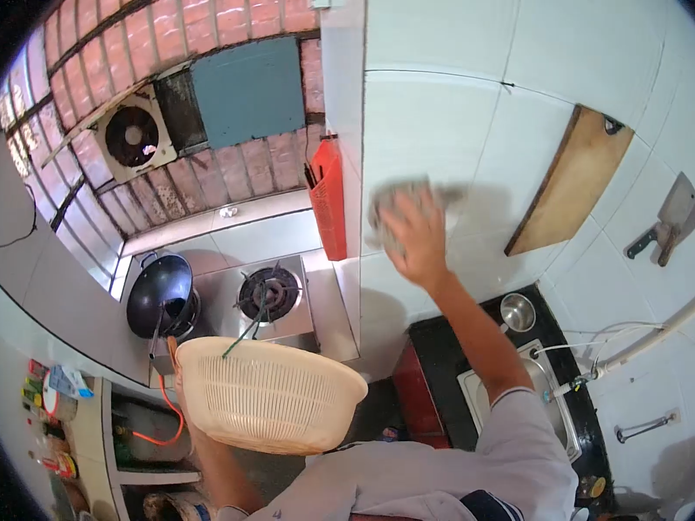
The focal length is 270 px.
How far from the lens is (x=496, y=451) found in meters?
0.229

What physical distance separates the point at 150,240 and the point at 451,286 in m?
1.108

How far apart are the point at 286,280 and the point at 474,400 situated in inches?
28.62

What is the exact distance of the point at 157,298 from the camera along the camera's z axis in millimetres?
781

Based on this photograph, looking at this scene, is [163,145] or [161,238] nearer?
[163,145]

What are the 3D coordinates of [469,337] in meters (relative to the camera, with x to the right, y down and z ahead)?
(0.197, 0.125, 0.387)

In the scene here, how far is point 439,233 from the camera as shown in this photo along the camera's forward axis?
37.4 centimetres

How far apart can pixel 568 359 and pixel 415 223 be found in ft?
2.616

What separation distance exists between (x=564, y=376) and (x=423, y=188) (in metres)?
0.820

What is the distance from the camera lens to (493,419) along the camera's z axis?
0.294 metres

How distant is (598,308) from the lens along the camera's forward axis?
20.24 inches

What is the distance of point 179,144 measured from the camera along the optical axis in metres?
0.728

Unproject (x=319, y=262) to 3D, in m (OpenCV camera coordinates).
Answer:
(-0.117, 0.010, 1.115)

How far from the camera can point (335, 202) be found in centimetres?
48.4

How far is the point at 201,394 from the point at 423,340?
2.142 ft

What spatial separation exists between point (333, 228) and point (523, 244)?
1.411 feet

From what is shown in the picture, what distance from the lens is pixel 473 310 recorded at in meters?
0.393

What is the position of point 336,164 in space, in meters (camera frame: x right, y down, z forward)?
(-0.019, -0.158, 0.417)

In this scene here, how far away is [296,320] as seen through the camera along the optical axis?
2.784 feet
